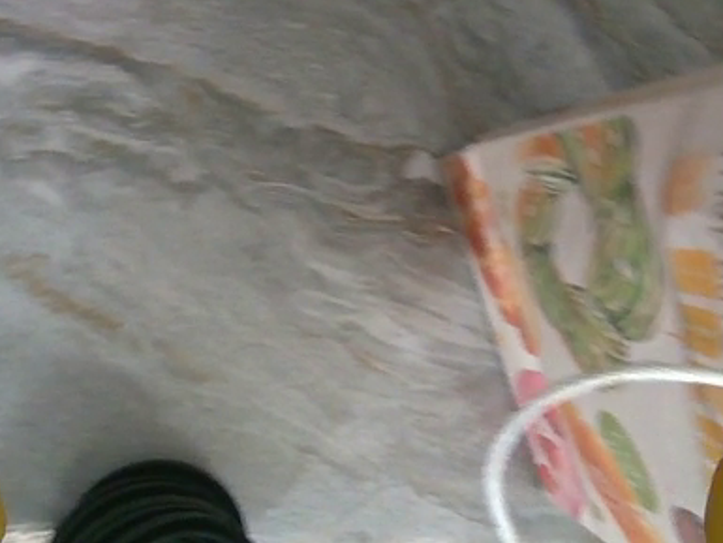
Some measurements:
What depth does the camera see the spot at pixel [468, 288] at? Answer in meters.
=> Roughly 0.429 m.
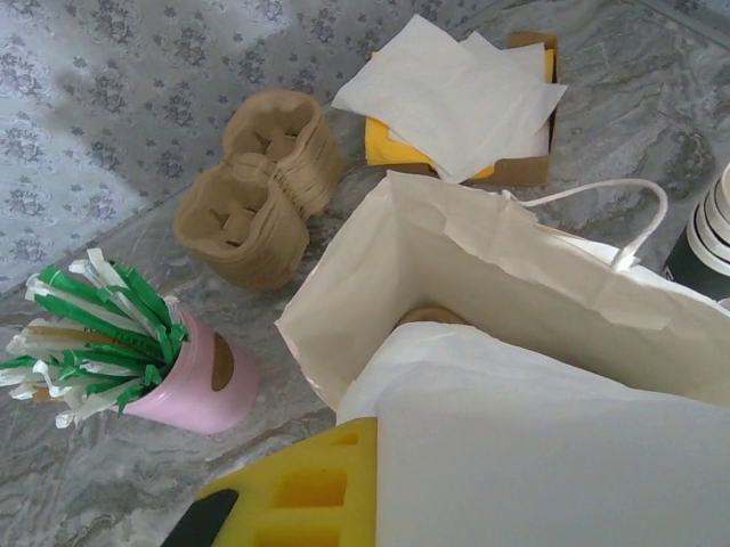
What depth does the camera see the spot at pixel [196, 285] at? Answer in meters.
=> Roughly 0.590 m.
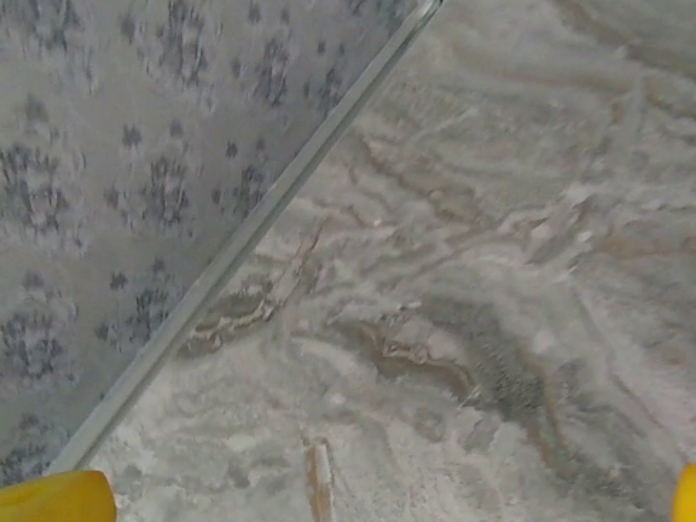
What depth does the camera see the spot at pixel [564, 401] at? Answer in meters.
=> Roughly 0.274 m.
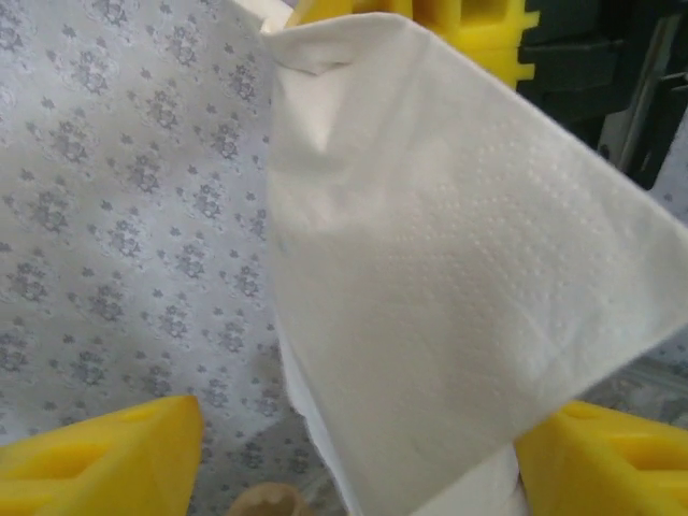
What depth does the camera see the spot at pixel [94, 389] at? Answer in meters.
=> Roughly 0.547 m.
